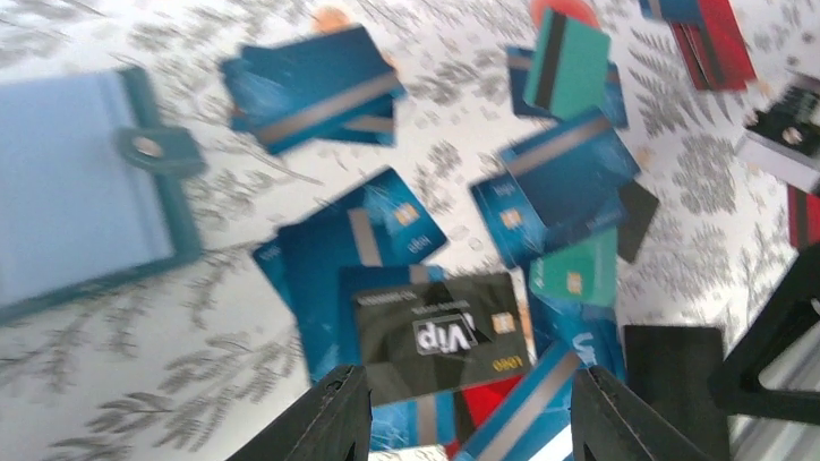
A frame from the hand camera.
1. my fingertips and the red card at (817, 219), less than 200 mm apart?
No.
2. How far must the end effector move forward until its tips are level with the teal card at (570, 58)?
27.9 cm from the fingertips.
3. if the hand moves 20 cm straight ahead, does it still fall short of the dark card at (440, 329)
No.
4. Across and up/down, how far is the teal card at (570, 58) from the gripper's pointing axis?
Aligning the claw with the teal card at (570, 58) in the gripper frame takes 6.7 cm right and 2.7 cm up.
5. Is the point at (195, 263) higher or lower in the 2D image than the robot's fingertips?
The point at (195, 263) is higher in the 2D image.
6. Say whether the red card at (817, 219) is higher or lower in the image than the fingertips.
The red card at (817, 219) is higher in the image.
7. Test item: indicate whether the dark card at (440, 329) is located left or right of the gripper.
Left, judging by the image.
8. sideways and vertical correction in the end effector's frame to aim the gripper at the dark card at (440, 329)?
The gripper should go 1.6 cm left and 8.4 cm down.
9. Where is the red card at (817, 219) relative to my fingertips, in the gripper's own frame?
The hand-frame displacement from the fingertips to the red card at (817, 219) is 25.6 cm right, 8.3 cm down and 25.7 cm forward.
